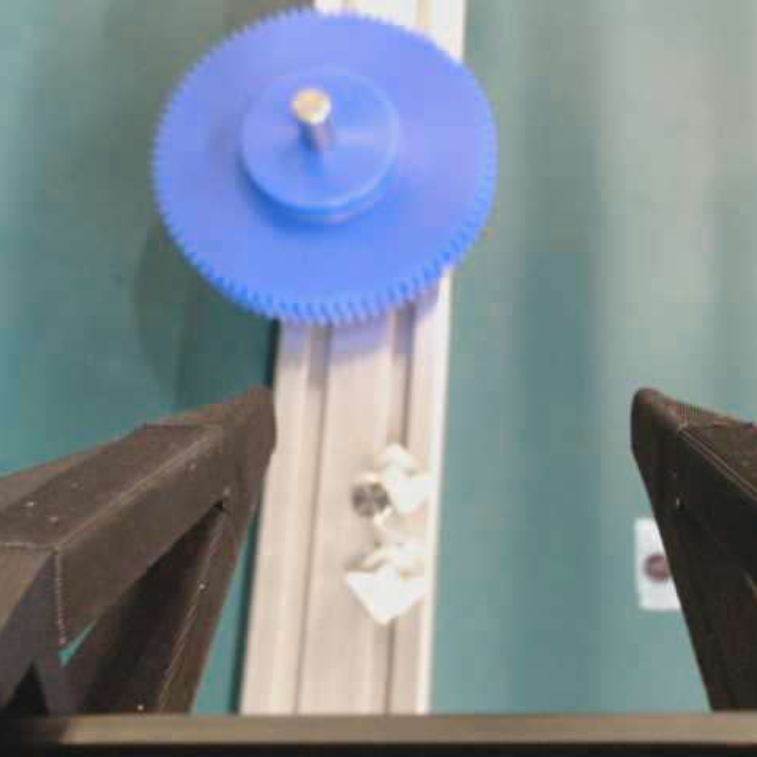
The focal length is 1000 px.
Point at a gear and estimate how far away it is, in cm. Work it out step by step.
Location: (327, 150)
Opposite edges: (154, 150), (493, 185)
Apparent size = sqrt((493 - 154)^2 + (185 - 150)^2) = 341 px
Real size ≈ 12.0 cm
Distance = focal length * real size / apparent size = 1000 * 12.0 / 341 = 35.2 cm
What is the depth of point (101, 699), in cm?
12.2
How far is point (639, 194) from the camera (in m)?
0.41
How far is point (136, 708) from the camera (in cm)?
12.1
